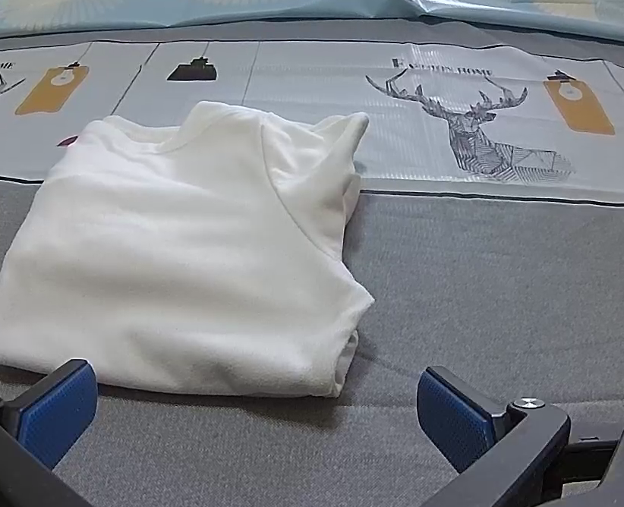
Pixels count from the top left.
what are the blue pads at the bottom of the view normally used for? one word gripping
What depth would a depth sensor at the camera report for pixel <154, 341> (centimetres)? About 31.1cm.
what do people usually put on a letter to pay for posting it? a postage stamp
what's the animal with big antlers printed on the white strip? a deer
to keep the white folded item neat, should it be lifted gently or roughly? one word gently
Could you check which is nearer to the camera, pixel <338, 310> or the grey bedsheet near <603, 304>? Pixel <338, 310>.
